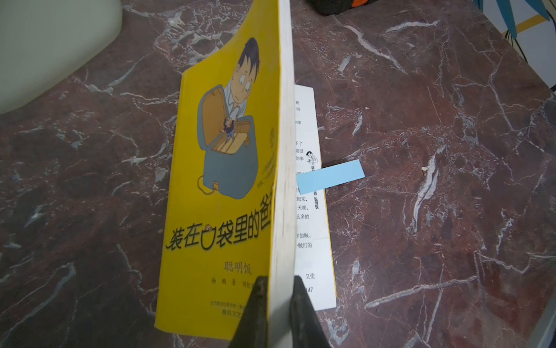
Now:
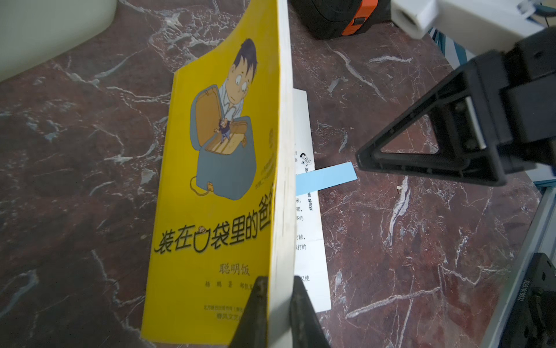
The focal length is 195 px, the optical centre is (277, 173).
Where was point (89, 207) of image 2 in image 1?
[112, 206]
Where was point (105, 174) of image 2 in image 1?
[123, 175]
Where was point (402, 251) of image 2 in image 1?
[430, 237]
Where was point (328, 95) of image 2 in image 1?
[339, 75]
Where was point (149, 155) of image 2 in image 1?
[161, 154]
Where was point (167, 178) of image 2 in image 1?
[178, 175]
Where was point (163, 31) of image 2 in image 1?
[167, 32]
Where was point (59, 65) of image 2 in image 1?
[78, 79]
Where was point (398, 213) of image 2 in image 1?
[424, 197]
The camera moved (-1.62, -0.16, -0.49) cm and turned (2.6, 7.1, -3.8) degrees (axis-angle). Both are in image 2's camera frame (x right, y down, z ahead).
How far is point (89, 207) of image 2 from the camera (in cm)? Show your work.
Match in image 1: (112, 206)
Lens distortion: small
Corrected for the turn = (112, 206) rotated by (-2.6, -7.1, 3.8) degrees = (61, 207)
Disparity in x = 61 - 89 = -28 px
Pixels from centre = 61 - 277 = -216 px
Depth = (focal length · move right - pixels from centre · move ahead) / disparity = (195 · (-1.62) - (-216) · (-0.49)) / (-28) = (-315.9 - 105.84) / (-28) = -421.74 / (-28) = 15.1 cm
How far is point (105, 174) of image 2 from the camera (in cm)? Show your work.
Match in image 1: (123, 175)
Lens distortion: small
Corrected for the turn = (123, 175) rotated by (-2.6, -7.1, 3.8) degrees = (79, 172)
Disparity in x = 79 - 105 = -26 px
Pixels from centre = 79 - 277 = -198 px
Depth = (focal length · move right - pixels from centre · move ahead) / disparity = (195 · (-1.62) - (-198) · (-0.49)) / (-26) = (-315.9 - 97.02) / (-26) = -412.92 / (-26) = 15.9 cm
